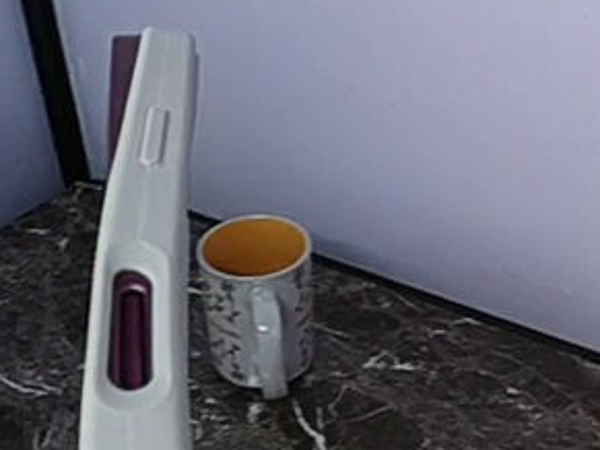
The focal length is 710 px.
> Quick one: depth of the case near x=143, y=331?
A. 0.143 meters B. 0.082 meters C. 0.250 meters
B
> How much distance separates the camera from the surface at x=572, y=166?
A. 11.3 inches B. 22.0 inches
B
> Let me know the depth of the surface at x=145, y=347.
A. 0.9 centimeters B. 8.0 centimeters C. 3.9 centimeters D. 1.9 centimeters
B
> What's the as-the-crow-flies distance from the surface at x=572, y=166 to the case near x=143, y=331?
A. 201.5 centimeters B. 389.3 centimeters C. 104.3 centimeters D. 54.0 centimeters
D
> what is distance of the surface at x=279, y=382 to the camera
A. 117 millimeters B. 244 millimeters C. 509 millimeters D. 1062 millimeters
C
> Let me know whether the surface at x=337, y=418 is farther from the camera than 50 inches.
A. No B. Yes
A
